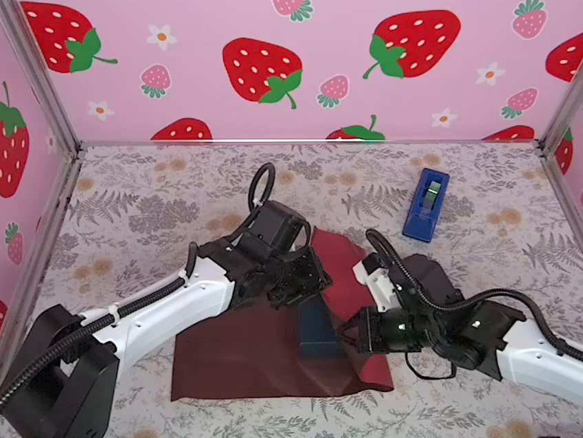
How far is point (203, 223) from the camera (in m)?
1.094
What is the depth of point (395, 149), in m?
1.241
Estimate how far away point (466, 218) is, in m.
1.100
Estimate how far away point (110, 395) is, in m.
0.464
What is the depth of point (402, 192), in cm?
114.9
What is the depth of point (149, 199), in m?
1.138
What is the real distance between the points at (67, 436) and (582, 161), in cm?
121.5
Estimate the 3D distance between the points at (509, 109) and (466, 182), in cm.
22.0
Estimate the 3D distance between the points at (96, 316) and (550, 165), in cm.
117.5
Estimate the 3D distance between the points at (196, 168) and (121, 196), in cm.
18.2
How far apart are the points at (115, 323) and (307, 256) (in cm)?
34.7
